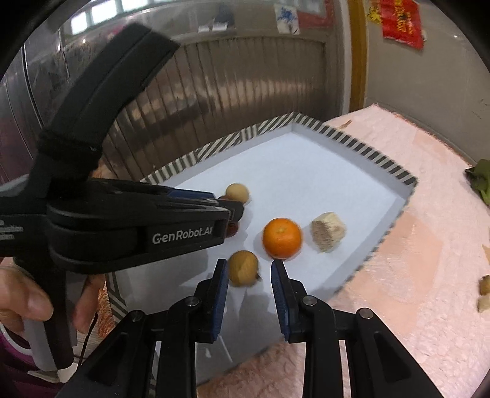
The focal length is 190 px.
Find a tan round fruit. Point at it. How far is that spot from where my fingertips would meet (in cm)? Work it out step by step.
Where the fingertips would meet: pixel (247, 268), depth ~ 12.9 cm
Tan round fruit: pixel (244, 263), depth ~ 13.9 cm
Ahead = object depth - fingertip depth = 13.9 - 12.9 = 1.0 cm
Right of the fingertips ~ -0.3 cm
Down from the fingertips ~ -0.2 cm
Total distance = sqrt(ahead**2 + right**2 + down**2) = sqrt(1.0**2 + (-0.3)**2 + (-0.2)**2) = 1.1 cm
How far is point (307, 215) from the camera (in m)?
0.187
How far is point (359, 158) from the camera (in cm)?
21.7
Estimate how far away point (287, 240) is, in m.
0.143
